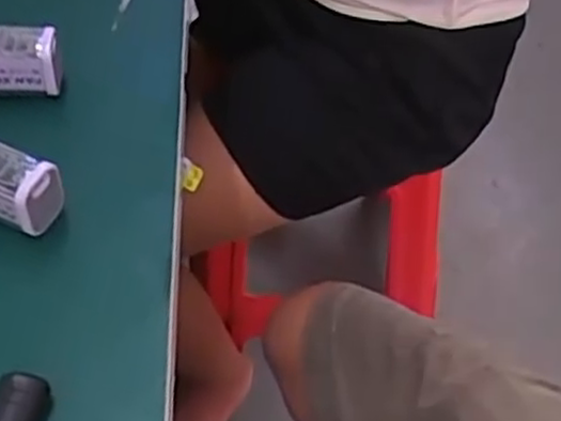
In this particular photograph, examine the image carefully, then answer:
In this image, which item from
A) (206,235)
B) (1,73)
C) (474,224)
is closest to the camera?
(1,73)

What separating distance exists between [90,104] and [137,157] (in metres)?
0.060

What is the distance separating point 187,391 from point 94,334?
65.3 cm

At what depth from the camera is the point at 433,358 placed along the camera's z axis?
0.587 m

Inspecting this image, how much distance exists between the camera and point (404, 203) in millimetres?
1088

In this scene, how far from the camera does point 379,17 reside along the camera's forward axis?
716 millimetres

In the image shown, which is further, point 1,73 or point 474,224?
point 474,224

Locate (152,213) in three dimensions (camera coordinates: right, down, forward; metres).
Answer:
(-0.070, 0.001, 0.441)

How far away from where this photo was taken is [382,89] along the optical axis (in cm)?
74.4

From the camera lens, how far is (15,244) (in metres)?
0.433

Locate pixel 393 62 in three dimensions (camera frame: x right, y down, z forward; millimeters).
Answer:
(105, -138, 727)

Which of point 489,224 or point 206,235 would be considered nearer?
point 206,235

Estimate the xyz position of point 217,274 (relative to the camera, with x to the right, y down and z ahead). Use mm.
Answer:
(-79, 80, 1014)

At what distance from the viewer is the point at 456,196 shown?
1.283 metres

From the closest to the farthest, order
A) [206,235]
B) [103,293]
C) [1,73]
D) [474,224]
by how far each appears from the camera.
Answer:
[103,293] < [1,73] < [206,235] < [474,224]

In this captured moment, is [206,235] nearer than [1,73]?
No

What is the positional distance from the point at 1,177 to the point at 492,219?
1.067 metres

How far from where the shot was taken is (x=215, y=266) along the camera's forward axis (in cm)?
100.3

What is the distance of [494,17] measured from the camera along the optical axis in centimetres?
72.8

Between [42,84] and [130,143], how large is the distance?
2.48 inches

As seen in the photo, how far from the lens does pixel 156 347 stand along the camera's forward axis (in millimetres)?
395

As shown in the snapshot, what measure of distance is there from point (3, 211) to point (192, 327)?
56.0 centimetres

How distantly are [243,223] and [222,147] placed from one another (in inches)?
4.14
